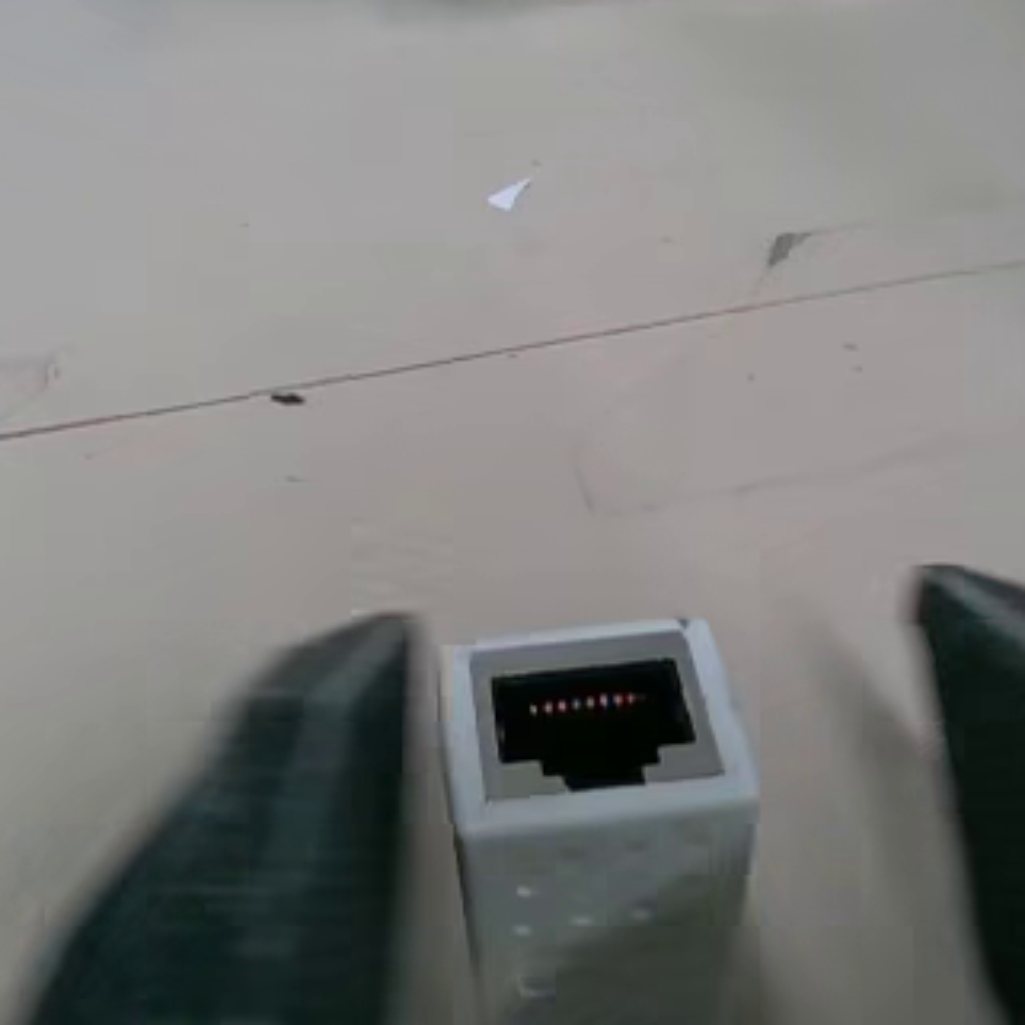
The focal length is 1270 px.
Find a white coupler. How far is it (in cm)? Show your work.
Position in the image: (598, 841)
Opposite edges: (461, 870), (756, 831)
Size in the image = √((756 - 461)² + (870 - 831)²) = 298 px
Real size ≈ 2.0 cm
Distance from the camera = focal length · real size / size in the image = 1270 · 2.0 / 298 = 8.5 cm
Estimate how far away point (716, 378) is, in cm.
17.4
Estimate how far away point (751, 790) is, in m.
0.082
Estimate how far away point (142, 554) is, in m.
0.147
